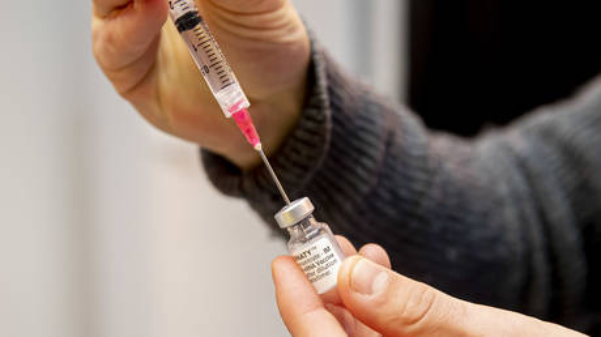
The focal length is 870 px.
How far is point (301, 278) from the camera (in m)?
0.29
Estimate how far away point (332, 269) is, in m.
0.29
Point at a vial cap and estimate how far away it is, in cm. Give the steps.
Pixel: (294, 212)
Edge pixels: (277, 222), (312, 204)
Size in the image = sqrt((312 - 277)^2 + (222 - 204)^2) = 39 px
Physical size: about 1.3 cm
Depth = focal length * physical size / size in the image = 870 * 1.3 / 39 = 29.0 cm
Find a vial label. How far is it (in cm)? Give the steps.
Pixel: (319, 263)
Edge pixels: (311, 243), (329, 288)
Size in the image = sqrt((329 - 311)^2 + (288 - 243)^2) = 48 px
Physical size: about 1.6 cm
Depth = focal length * physical size / size in the image = 870 * 1.6 / 48 = 29.0 cm
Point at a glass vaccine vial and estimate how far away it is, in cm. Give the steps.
Pixel: (311, 244)
Edge pixels: (290, 203), (332, 286)
Size in the image = sqrt((332 - 290)^2 + (286 - 203)^2) = 93 px
Physical size: about 3.1 cm
Depth = focal length * physical size / size in the image = 870 * 3.1 / 93 = 29.0 cm
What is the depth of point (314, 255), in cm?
28.7
